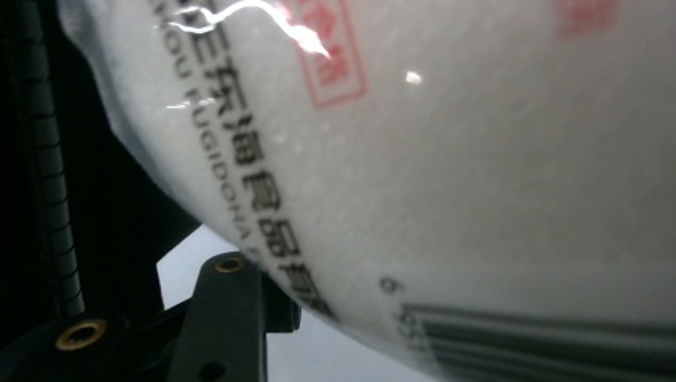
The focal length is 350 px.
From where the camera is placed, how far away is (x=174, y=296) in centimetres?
34.2

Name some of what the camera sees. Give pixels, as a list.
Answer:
- bag (479, 159)

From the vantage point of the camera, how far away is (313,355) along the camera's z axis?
23.0cm

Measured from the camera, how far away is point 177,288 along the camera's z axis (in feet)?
1.144

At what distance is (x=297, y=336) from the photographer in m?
0.246

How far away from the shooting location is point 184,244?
0.396 meters

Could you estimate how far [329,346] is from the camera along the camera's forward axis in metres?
0.229
